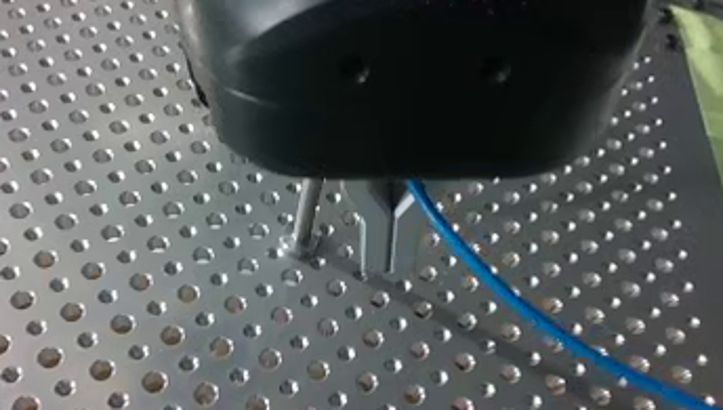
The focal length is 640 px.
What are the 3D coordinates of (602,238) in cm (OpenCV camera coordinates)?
(12.3, 1.7, 33.1)

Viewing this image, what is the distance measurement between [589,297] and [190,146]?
0.207 meters

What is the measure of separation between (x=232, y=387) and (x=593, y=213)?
0.683 ft

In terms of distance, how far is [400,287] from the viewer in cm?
29.2

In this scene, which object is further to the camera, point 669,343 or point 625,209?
point 625,209

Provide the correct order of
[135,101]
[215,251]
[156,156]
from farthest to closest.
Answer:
1. [135,101]
2. [156,156]
3. [215,251]

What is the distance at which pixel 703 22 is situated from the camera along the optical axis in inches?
18.52

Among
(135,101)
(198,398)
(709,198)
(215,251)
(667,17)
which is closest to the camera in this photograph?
(198,398)

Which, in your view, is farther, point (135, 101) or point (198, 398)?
point (135, 101)

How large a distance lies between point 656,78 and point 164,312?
0.342 metres

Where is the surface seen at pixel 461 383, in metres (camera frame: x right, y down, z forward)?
(0.042, 0.075, 0.266)

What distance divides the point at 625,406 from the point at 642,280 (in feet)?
0.232

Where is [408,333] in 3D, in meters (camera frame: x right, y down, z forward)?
(0.020, 0.056, 0.275)

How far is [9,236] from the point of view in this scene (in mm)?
265

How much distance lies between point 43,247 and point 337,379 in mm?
135

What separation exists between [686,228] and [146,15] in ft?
1.048

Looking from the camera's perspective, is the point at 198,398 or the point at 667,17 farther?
the point at 667,17

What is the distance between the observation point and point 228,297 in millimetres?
268

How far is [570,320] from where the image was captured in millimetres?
296

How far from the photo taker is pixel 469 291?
29.5 cm

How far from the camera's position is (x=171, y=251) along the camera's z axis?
0.276m

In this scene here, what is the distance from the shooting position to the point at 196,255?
0.281 metres

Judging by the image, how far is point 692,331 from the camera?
1.007ft
